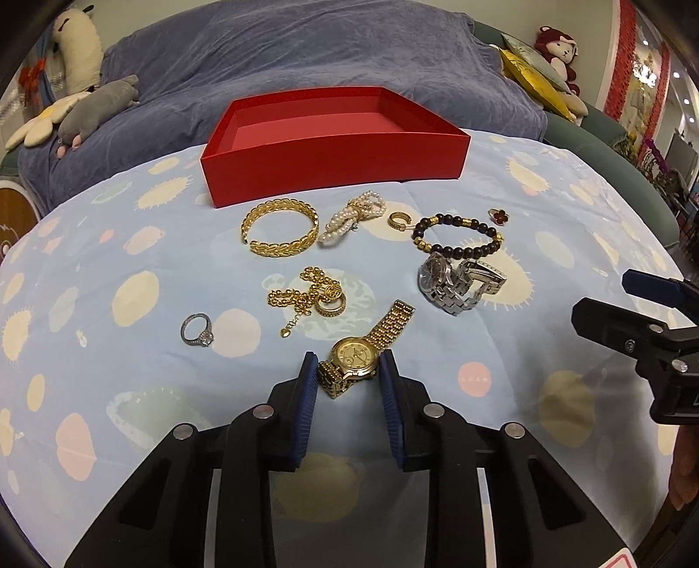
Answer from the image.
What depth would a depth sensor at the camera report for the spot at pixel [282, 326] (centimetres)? approx. 14.0 cm
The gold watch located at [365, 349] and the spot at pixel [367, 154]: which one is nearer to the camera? the gold watch located at [365, 349]
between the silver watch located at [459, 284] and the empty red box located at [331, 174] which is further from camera the empty red box
